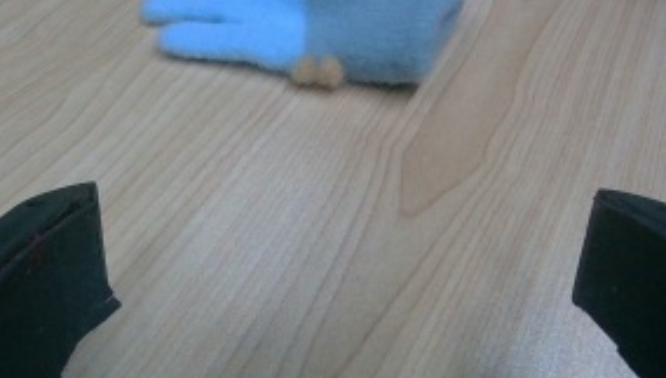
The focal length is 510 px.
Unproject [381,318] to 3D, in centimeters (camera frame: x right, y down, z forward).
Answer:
(1.2, 3.2, 12.6)

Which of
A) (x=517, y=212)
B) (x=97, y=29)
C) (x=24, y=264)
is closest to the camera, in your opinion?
(x=24, y=264)

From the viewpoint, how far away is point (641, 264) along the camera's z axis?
0.080 m

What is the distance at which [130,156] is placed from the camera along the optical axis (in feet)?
0.529

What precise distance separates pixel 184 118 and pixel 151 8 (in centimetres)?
6.8

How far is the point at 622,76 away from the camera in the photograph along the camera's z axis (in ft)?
0.606

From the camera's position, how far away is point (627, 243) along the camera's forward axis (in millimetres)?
82

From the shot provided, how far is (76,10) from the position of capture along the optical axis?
21.8 cm

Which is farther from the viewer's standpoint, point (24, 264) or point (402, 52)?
point (402, 52)

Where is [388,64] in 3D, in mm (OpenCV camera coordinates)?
(18, -42, 174)

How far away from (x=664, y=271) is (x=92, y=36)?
210 millimetres

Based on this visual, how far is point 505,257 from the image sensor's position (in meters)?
0.137

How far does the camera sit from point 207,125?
17.0 centimetres

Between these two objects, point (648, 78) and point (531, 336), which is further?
point (648, 78)

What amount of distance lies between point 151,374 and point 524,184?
11.4cm

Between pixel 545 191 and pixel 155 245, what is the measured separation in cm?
11.2

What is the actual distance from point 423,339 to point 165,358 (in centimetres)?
6.2

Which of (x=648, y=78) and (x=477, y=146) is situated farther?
(x=648, y=78)

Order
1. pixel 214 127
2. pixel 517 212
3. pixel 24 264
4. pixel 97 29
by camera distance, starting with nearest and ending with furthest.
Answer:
pixel 24 264
pixel 517 212
pixel 214 127
pixel 97 29

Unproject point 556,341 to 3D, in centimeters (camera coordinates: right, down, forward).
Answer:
(5.2, 3.6, 12.3)

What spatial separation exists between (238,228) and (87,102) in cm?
8.3

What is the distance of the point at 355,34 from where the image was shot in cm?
17.9

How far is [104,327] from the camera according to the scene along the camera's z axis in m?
0.123
